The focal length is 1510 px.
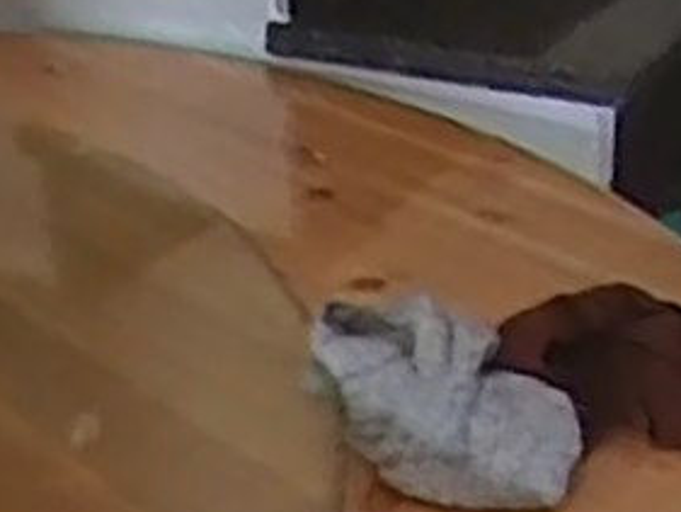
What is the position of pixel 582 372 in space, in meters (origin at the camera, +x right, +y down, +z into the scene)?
(0.113, 0.054, 0.698)

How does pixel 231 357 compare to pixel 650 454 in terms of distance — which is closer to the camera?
pixel 650 454

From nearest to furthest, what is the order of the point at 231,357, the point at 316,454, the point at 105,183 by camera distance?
the point at 316,454 < the point at 231,357 < the point at 105,183

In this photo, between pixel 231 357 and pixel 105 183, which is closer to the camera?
pixel 231 357

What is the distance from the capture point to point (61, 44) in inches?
49.06

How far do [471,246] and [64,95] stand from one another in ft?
1.18

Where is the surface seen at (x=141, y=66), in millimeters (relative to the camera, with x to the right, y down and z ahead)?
(-151, -143, 1188)

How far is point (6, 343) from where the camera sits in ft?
2.55

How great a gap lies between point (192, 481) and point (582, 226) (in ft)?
1.09

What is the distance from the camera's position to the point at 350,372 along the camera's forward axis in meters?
0.69

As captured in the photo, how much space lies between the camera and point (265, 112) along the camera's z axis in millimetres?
1098

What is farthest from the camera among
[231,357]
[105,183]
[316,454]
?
[105,183]

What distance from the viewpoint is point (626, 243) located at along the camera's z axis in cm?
87.2

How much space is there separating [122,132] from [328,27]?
187 millimetres

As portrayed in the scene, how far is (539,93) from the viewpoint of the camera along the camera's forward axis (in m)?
1.08

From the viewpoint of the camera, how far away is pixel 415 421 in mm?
655

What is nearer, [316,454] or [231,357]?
[316,454]

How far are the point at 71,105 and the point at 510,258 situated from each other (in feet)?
1.19

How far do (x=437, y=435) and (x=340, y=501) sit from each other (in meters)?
0.05

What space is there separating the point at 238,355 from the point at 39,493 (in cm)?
13.9

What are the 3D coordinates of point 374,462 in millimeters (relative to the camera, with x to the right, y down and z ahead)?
(15, 92, 668)

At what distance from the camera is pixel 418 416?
2.149 feet

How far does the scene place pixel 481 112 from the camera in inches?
44.68
